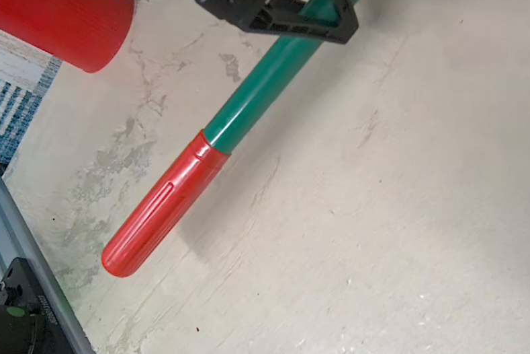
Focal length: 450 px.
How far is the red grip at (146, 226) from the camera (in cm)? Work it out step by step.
True size: about 10.8 cm
Edge pixels: (109, 272), (212, 147)
Apparent size = sqrt((212 - 109)^2 + (272 - 147)^2) = 162 px
Distance = focal length * true size / apparent size = 450 * 10.8 / 162 = 30.0 cm
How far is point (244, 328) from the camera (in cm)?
31.2
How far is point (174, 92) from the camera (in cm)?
44.2
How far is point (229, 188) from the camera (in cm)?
36.0
